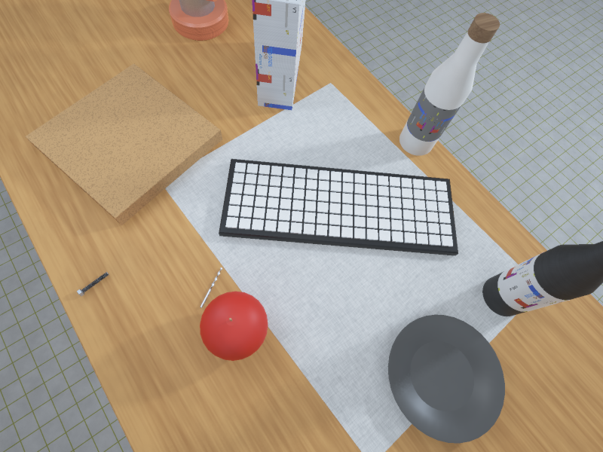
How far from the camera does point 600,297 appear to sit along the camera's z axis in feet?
4.70

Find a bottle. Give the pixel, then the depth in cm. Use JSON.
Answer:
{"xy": [447, 89], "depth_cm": 49.3}

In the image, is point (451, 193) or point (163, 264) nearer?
point (163, 264)

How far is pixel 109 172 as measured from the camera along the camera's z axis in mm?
540

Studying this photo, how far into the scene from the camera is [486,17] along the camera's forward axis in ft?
1.41

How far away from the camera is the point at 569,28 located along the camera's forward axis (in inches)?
81.22

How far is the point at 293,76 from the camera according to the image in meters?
0.57

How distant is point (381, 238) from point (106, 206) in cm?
40.1

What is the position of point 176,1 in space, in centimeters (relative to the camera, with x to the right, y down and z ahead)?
(-23.4, -42.3, 68.3)

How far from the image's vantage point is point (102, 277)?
0.50m

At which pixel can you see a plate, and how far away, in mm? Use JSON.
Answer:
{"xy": [446, 379], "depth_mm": 481}

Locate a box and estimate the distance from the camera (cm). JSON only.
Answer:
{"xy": [126, 142], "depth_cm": 56.4}

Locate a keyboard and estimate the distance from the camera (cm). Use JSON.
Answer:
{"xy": [338, 208], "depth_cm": 55.5}

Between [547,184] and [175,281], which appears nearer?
[175,281]

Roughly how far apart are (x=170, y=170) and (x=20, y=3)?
51.0 cm

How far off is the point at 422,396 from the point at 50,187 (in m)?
0.61

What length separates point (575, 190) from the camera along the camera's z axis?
63.98 inches

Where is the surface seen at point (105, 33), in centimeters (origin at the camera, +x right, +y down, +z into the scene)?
(-37.0, -36.3, 68.5)

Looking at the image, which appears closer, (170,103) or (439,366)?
(439,366)

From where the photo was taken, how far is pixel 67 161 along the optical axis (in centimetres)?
54.3

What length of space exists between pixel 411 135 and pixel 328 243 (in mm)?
230
